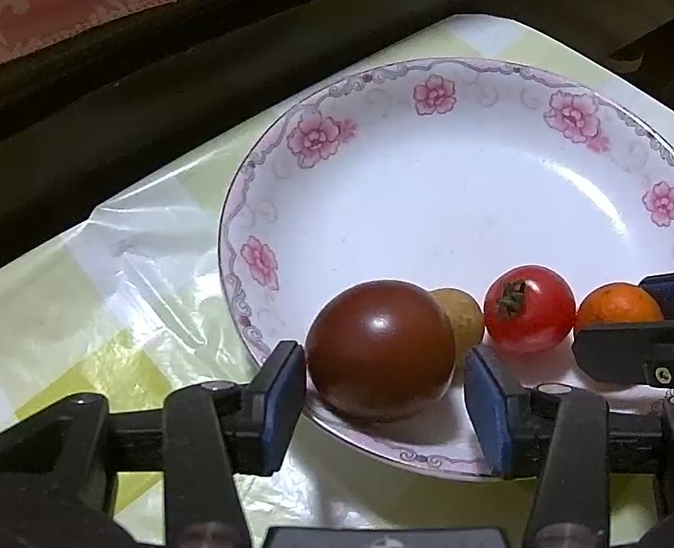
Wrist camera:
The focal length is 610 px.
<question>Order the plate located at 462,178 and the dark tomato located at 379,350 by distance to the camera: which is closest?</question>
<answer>the dark tomato</answer>
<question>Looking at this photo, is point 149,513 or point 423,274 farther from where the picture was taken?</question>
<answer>point 423,274</answer>
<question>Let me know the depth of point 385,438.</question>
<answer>around 16.7cm</answer>
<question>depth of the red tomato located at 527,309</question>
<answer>around 18.1cm</answer>
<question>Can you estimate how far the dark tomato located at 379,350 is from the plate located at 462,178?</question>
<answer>around 12.0cm</answer>
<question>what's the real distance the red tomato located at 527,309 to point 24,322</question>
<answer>around 18.5cm</answer>
